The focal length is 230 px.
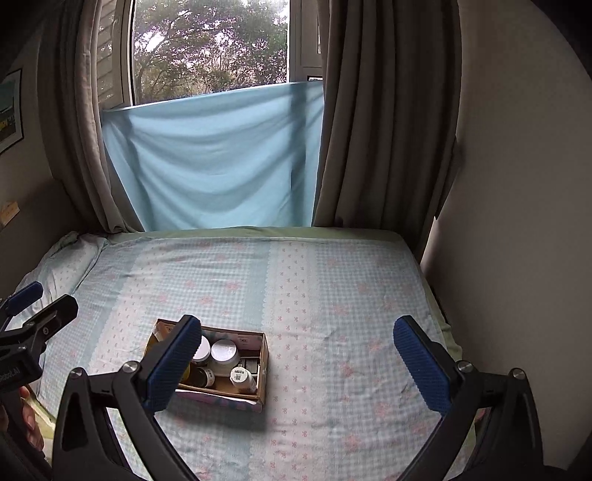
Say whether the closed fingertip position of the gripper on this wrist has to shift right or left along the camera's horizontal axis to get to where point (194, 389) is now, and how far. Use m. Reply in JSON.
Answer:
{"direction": "left", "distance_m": 0.219}

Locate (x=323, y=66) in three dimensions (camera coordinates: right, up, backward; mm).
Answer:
(109, 679, -645)

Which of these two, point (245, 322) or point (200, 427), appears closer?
point (200, 427)

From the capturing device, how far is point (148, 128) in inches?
34.05

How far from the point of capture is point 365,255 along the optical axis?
83.2 cm

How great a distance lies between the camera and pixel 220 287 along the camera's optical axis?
0.732 m

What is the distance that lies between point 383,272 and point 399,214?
0.363 metres

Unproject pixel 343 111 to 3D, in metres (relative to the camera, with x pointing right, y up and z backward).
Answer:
(0.178, 0.492, -0.703)

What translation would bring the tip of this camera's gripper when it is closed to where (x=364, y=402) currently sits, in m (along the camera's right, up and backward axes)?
(0.167, -0.335, -0.304)

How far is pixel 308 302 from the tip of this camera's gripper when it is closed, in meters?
0.567

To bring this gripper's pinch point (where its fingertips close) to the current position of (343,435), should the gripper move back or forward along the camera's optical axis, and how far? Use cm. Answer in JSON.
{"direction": "forward", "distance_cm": 24.2}

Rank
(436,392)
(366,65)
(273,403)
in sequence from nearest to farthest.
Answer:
(436,392) → (273,403) → (366,65)

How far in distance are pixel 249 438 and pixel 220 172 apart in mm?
1083

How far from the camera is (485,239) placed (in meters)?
0.599

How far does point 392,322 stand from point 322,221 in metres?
0.562

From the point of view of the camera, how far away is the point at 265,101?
85.6 cm

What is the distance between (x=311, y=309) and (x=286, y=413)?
12.54 inches

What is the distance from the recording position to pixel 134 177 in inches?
39.96

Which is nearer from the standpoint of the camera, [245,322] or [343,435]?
[343,435]

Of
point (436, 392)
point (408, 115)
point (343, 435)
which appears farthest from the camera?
point (408, 115)

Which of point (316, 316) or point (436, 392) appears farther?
point (316, 316)

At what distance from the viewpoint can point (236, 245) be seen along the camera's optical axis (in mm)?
904

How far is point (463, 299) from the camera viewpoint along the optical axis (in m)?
0.701

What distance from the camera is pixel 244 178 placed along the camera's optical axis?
1.066m

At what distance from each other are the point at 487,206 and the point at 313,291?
27.42 inches

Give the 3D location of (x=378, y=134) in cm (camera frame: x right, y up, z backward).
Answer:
(31.9, 43.4, -74.8)

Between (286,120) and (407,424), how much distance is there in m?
1.179
